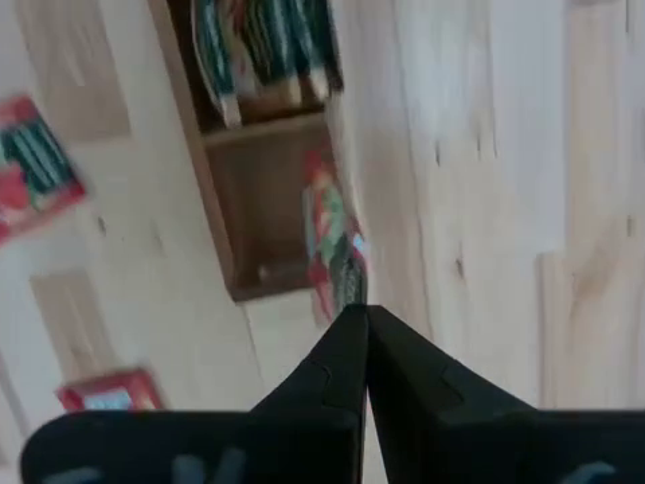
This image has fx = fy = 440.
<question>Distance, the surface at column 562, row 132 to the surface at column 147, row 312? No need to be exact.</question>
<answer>roughly 29 cm</answer>
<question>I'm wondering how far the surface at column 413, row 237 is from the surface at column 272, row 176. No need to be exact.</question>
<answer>roughly 10 cm</answer>
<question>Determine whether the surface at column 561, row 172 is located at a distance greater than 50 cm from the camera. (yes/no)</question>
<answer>no</answer>
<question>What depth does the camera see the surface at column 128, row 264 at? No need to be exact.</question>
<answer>roughly 28 cm</answer>
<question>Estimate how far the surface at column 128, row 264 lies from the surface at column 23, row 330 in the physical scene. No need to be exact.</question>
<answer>roughly 9 cm</answer>
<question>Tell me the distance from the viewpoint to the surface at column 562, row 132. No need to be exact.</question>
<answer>roughly 27 cm</answer>
